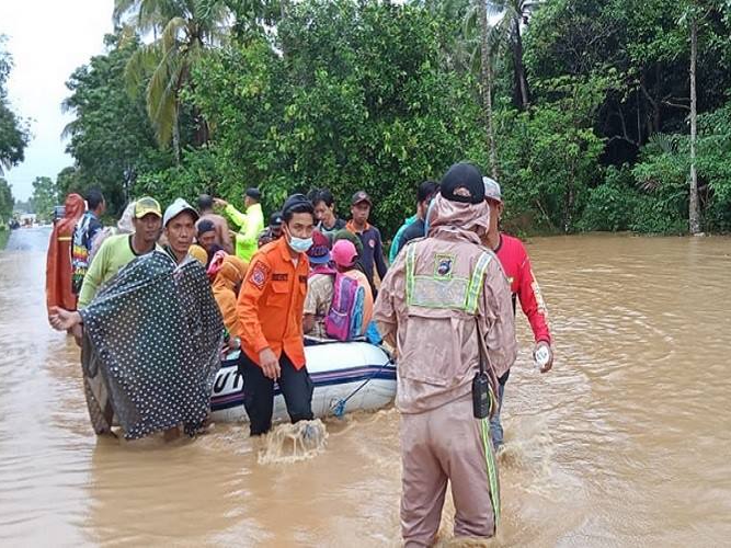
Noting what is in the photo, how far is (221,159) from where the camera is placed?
53.8 feet

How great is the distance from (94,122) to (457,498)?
31.5 metres

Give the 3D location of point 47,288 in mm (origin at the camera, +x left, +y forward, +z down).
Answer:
(2806, 6729, 131)

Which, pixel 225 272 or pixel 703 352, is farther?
pixel 703 352

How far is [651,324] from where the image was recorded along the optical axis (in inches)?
345

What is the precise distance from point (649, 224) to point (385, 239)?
9.06 meters

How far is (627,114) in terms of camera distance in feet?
87.4

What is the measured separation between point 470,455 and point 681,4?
2077 cm

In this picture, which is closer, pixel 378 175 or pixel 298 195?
pixel 298 195

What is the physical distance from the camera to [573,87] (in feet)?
75.6

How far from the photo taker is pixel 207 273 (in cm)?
534

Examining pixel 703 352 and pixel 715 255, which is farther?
pixel 715 255

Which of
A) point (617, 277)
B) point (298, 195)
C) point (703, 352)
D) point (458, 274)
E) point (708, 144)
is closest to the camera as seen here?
point (458, 274)

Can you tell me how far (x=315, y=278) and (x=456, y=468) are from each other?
3006 millimetres

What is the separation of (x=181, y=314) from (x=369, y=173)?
1078 centimetres

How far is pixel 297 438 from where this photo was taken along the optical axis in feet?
15.8

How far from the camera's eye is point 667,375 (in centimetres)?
658

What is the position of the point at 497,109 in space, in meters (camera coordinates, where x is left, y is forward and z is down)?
(-4.57, 26.89, -5.74)

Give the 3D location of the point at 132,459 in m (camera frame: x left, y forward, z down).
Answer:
(1.48, 4.84, 1.18)

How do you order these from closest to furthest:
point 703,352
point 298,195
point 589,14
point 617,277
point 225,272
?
1. point 298,195
2. point 225,272
3. point 703,352
4. point 617,277
5. point 589,14

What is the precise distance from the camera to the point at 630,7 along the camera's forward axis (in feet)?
75.2

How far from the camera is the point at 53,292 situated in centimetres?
676

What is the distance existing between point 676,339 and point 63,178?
3599 centimetres
